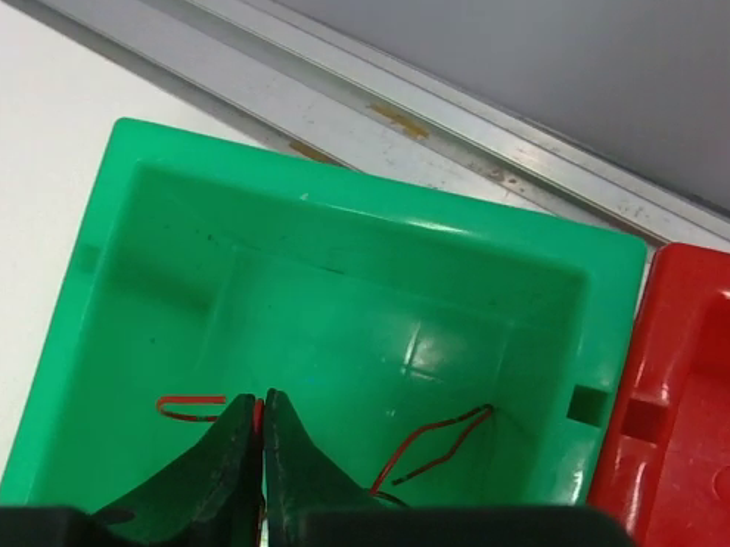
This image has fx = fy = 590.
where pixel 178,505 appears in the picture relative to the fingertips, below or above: Below
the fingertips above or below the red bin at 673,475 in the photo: Above
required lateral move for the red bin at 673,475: Right
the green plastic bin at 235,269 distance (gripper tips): 0.070 m
